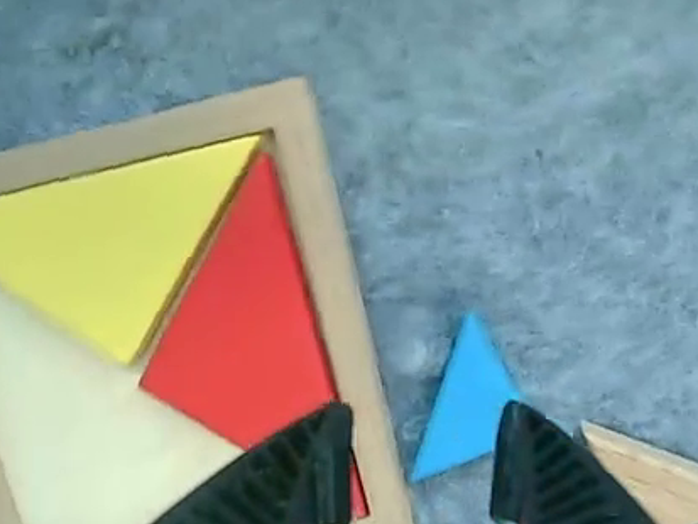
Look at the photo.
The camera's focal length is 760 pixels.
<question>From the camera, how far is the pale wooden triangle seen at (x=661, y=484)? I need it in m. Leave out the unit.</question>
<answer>0.182</answer>
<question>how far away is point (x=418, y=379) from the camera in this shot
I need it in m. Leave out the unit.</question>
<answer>0.196</answer>
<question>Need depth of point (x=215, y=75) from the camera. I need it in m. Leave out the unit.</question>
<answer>0.196</answer>
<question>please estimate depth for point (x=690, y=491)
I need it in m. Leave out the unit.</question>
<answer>0.181</answer>
